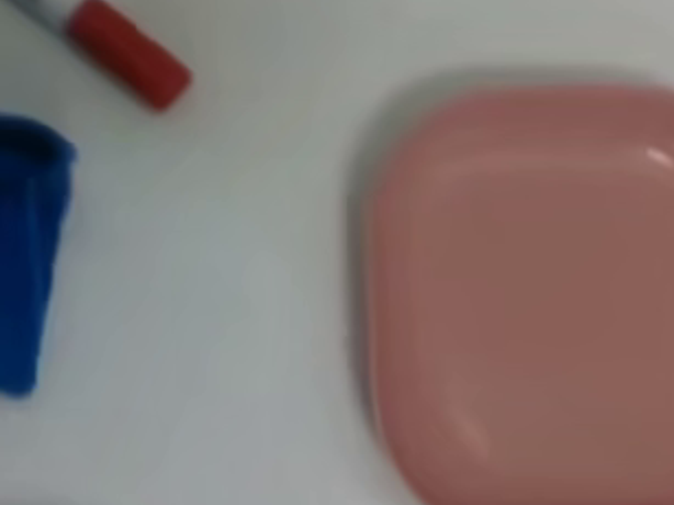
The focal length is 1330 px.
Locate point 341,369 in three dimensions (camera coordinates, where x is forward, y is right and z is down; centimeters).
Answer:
(38.6, 0.1, 3.4)

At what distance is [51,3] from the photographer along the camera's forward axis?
39.0 centimetres

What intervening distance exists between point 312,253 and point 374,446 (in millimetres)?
58

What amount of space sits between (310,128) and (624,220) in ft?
0.326

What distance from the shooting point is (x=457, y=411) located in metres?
0.386

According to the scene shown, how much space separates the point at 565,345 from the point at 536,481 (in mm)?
40

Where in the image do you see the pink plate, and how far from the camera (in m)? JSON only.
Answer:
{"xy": [589, 304], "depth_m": 0.399}

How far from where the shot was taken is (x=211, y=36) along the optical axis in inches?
15.89

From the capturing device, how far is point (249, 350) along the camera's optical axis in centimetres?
38.4

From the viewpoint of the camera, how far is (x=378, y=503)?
1.243ft

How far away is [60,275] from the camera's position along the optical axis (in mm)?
381

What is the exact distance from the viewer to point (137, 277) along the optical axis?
38.4 cm

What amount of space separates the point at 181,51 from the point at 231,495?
131 millimetres

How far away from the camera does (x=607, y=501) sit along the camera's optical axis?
15.21 inches

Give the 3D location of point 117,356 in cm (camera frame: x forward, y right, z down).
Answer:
(37.8, -6.1, 2.9)
